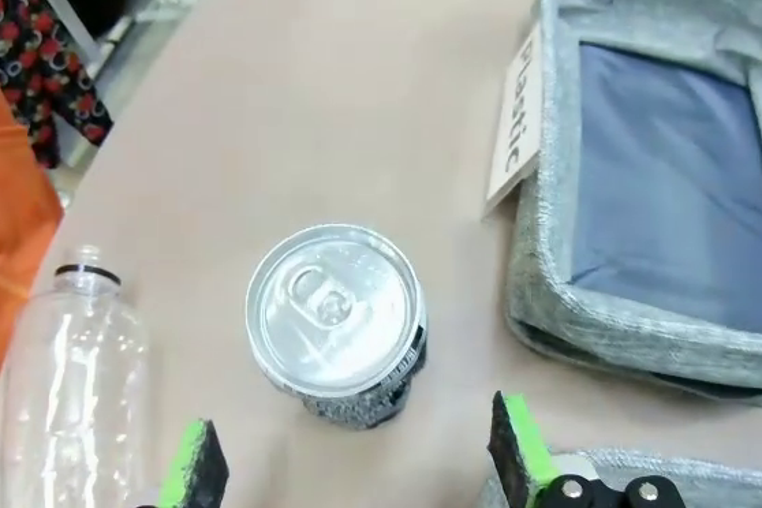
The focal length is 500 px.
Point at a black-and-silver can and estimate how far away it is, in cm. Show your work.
Location: (335, 302)
Endpoints: (302, 399), (377, 233)
Apparent span = √((377 - 302)² + (399 - 233)²) = 182 px
Physical span ≈ 5.6 cm
Depth = focal length · physical span / apparent span = 500 · 5.6 / 182 = 15.4 cm
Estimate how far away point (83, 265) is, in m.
0.252
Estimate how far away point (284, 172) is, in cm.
32.2
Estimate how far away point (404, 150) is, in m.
0.313
